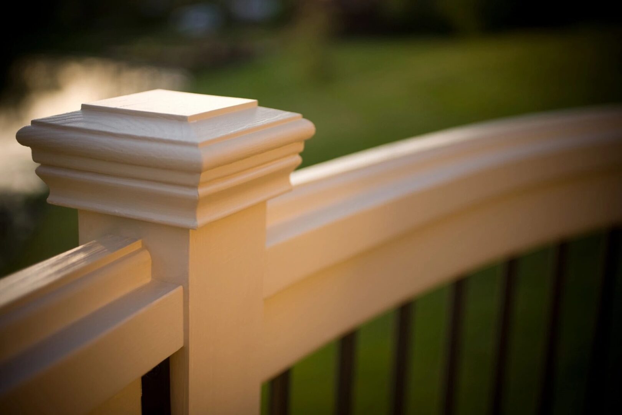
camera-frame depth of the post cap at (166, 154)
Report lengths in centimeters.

70.4 centimeters

